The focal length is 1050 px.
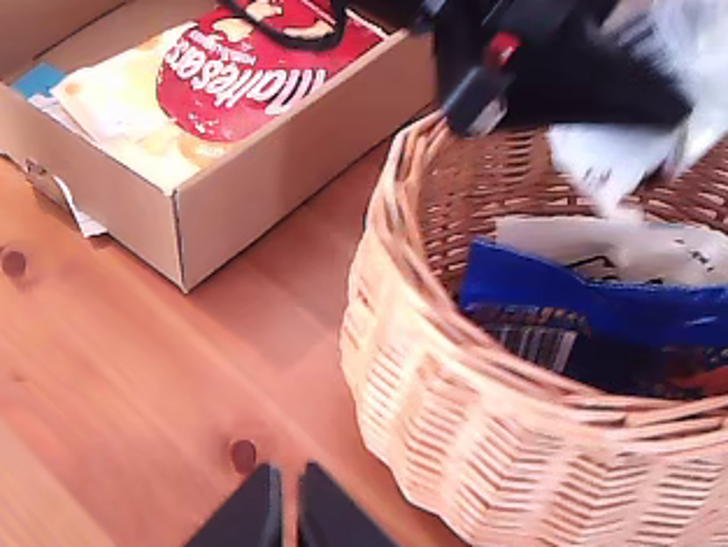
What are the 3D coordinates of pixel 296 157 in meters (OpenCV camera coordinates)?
(-0.033, -0.056, 0.506)

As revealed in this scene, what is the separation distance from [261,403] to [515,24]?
0.725 feet

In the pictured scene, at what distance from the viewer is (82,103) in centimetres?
56.3

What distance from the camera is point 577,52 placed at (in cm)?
32.9

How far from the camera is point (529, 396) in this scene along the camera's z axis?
0.325 metres

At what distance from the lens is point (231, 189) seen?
1.554ft

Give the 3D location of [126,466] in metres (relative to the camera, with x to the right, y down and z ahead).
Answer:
(-0.100, 0.082, 0.440)

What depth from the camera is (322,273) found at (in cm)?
51.3

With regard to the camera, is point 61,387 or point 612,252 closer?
point 612,252

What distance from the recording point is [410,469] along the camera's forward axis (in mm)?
399

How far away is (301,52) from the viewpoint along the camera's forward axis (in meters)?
0.567

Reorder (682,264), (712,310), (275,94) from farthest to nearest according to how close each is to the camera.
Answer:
(275,94) > (682,264) > (712,310)

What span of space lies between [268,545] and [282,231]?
42.7 cm

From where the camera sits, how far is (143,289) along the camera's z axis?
500 millimetres

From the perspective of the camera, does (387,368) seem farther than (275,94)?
No

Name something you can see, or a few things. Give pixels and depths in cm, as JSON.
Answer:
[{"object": "basket", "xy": [559, 457], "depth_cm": 33.6}, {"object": "red-and-white bag", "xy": [268, 61], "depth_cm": 56.3}]

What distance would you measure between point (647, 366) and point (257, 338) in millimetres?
197

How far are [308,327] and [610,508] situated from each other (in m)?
0.184
